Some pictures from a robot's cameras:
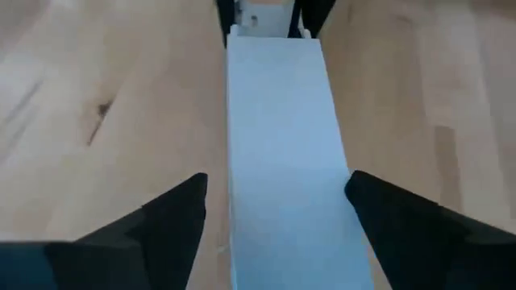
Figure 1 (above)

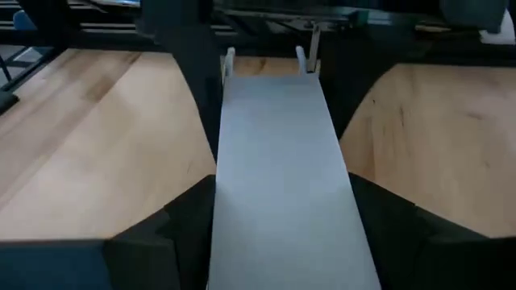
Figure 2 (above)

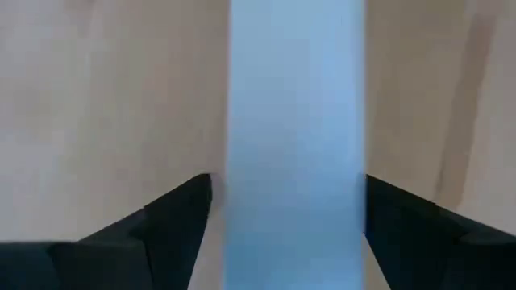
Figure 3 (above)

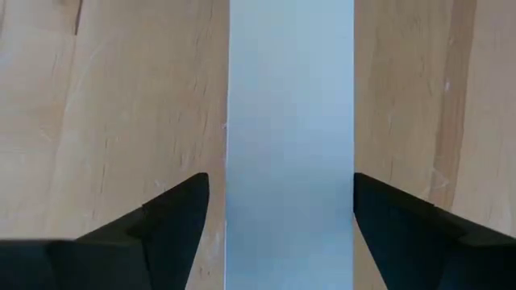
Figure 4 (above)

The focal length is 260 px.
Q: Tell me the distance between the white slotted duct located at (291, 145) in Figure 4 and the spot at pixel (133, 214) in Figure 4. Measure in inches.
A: Looks like 2.3 inches.
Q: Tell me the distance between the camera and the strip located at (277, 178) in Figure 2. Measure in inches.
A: Somewhere near 3.8 inches.
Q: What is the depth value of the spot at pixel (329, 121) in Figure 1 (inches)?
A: It's about 4.7 inches away.
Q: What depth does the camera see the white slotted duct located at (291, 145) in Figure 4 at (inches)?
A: Looks like 4.0 inches.
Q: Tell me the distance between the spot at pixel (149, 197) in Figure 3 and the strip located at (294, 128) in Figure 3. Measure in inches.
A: It comes to 3.2 inches.
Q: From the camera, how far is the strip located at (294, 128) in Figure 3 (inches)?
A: Estimated at 3.8 inches.
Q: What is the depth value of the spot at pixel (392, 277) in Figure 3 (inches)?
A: That's 3.2 inches.
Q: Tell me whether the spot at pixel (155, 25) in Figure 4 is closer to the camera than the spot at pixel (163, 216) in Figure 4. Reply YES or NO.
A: NO
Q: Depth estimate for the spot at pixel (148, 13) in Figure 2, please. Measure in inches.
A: Estimated at 3.9 inches.
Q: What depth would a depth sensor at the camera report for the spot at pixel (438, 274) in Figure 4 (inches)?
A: Close to 2.5 inches.
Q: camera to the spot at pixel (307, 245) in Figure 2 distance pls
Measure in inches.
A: It's about 3.3 inches away.
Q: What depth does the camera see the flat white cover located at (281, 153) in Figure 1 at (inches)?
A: The depth is 4.3 inches.
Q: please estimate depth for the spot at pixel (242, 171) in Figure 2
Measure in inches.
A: About 3.9 inches.
